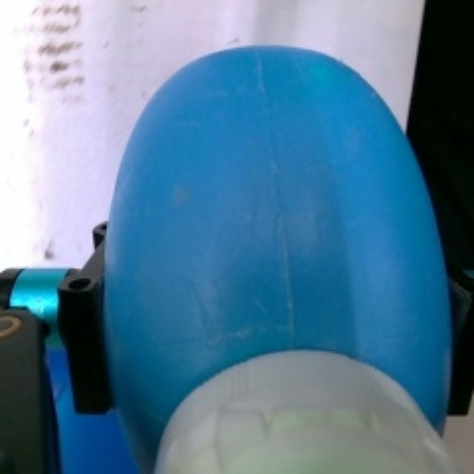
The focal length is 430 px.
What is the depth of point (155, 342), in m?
0.068
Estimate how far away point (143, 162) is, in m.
0.079
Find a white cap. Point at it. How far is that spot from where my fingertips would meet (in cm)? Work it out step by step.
Where the fingertips would meet: at (255, 265), depth ≈ 11.4 cm
White cap: at (301, 411), depth ≈ 5.3 cm
Forward = object depth − fingertip depth = 5.3 − 11.4 = -6.1 cm
Right of the fingertips ≈ 0.0 cm
Down from the fingertips ≈ 1.4 cm
Straight-line distance = √(forward² + right² + down²) = √((-6.1)² + 0.0² + 1.4²) = 6.3 cm
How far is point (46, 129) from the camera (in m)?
0.296
